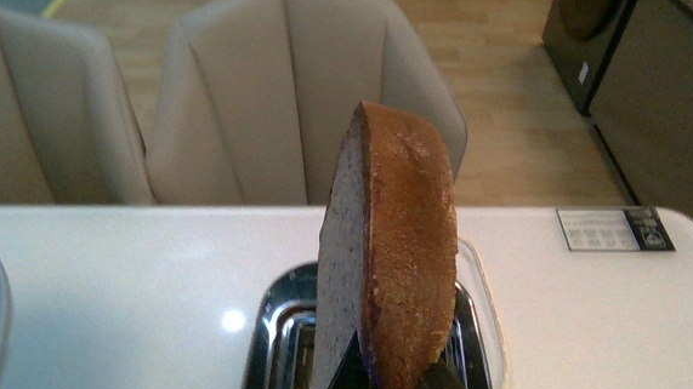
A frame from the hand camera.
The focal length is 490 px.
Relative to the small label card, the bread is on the left in the image.
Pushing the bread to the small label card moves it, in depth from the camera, farther
